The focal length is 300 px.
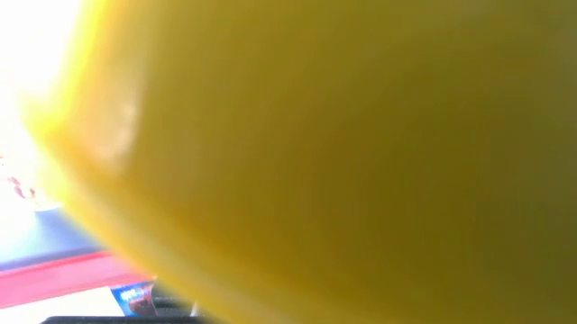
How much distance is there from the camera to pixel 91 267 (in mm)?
275

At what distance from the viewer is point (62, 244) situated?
0.282 meters

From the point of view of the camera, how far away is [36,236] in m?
0.290

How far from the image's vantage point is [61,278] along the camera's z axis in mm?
272

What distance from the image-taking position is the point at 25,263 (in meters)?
0.268

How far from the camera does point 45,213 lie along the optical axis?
1.023ft

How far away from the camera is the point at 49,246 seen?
281mm

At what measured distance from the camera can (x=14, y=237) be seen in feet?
0.950

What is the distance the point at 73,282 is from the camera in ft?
0.900
